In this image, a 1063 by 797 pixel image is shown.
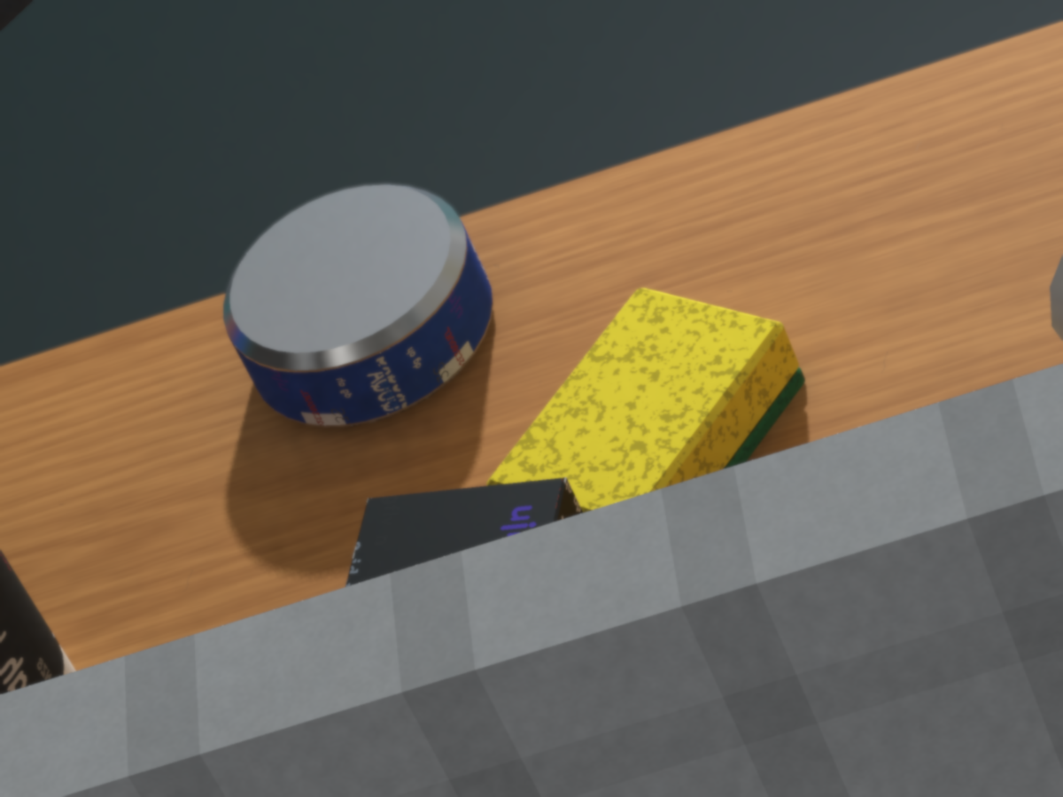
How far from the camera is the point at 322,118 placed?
269.0 centimetres

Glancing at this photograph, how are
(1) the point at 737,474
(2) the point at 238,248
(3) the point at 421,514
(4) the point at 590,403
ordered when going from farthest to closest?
(2) the point at 238,248, (4) the point at 590,403, (3) the point at 421,514, (1) the point at 737,474

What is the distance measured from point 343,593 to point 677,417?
0.74 m

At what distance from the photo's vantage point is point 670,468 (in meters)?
1.22

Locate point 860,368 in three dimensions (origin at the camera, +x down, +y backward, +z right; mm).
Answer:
(-9, -1261, 102)

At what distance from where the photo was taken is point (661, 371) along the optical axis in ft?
4.10

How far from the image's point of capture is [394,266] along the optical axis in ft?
4.31

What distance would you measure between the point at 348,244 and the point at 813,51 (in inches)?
50.19

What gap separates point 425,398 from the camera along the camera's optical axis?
4.313ft

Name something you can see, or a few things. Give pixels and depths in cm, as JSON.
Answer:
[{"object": "sponge", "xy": [660, 401], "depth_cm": 124.0}]

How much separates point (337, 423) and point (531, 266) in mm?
88

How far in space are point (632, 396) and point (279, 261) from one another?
0.15 m

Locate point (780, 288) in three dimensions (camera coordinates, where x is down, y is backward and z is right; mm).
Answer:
(-35, -1299, 80)

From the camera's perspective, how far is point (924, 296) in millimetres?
1274

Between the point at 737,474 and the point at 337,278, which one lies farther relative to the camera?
the point at 337,278

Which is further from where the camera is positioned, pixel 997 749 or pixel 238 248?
pixel 238 248

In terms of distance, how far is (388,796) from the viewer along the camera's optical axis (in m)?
0.49

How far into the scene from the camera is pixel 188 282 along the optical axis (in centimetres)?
261.6
